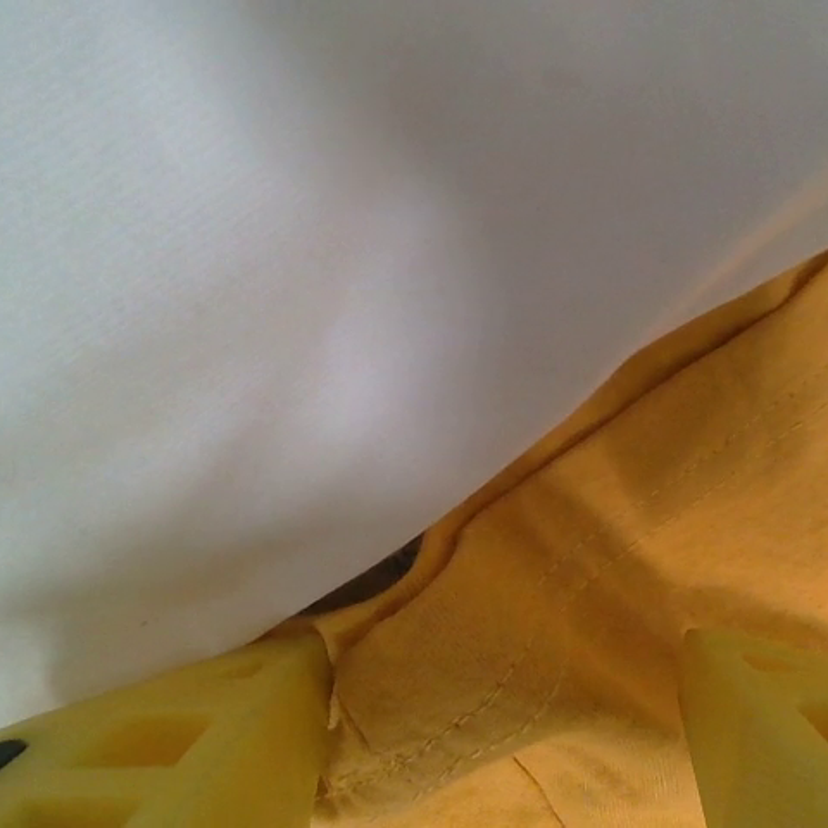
Could you tell me how far to the left or right the white cloth at (442, 257) is from the fingers?
=> Left: 7 mm
Find how much the white cloth at (442, 257) is above or below the end effector axis, per the wrist camera.
[A] up: 56 mm
[B] down: 56 mm
=> A
